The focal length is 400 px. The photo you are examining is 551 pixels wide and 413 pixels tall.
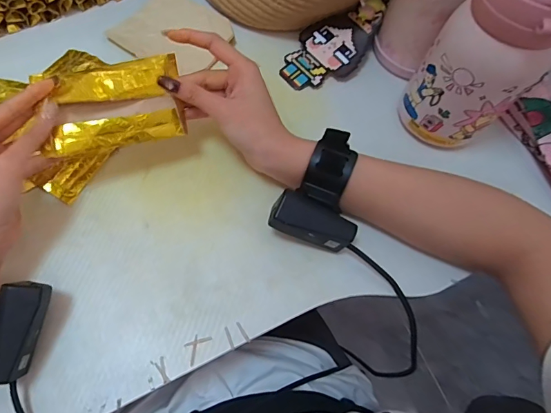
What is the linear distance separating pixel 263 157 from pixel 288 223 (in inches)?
2.42

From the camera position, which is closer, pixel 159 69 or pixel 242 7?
pixel 159 69

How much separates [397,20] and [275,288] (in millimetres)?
302

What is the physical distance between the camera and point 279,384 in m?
0.427

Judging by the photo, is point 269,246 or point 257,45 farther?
point 257,45

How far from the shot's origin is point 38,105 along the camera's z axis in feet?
1.001

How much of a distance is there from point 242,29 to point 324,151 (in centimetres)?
21.9

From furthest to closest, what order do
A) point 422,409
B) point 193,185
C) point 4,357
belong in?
point 422,409 → point 193,185 → point 4,357

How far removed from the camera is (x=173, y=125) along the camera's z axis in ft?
1.142

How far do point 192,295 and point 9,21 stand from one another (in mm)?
387

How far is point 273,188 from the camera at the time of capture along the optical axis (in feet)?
1.284

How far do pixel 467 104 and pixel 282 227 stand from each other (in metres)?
0.192

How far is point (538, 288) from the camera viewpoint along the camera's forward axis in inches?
13.03

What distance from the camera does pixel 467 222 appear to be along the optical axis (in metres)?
0.344

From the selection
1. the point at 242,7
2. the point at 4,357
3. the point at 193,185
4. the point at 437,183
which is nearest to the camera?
the point at 4,357

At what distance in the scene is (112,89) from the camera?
317mm

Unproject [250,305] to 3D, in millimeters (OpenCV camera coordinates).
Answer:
(-23, 84, 352)

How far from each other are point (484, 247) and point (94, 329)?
320 mm

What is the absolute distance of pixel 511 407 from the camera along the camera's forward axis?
397 mm

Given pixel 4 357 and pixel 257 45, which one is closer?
pixel 4 357

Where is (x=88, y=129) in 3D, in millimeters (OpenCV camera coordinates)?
(-160, -66, 318)

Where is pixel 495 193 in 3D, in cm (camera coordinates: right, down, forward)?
(17.4, -1.3, 35.7)

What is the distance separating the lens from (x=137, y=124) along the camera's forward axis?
33.0 cm
